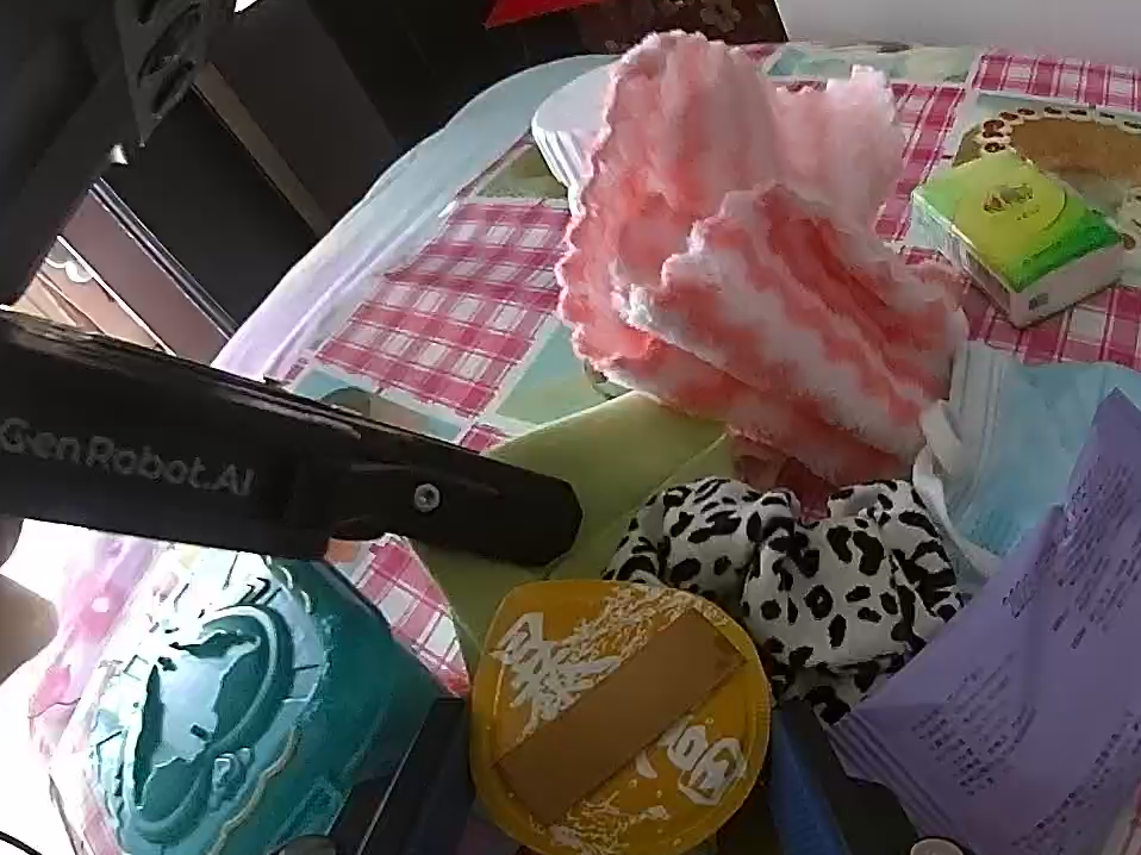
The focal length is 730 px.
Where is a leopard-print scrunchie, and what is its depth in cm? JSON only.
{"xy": [790, 565], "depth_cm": 12.8}
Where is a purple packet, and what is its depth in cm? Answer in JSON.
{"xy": [1054, 636], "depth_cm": 11.9}
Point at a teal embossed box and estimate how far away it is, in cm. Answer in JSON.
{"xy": [219, 732], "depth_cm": 11.4}
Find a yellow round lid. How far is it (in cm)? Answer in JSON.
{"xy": [619, 719], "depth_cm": 11.0}
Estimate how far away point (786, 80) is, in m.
0.323
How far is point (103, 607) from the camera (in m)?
0.310
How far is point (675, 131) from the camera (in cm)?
14.5
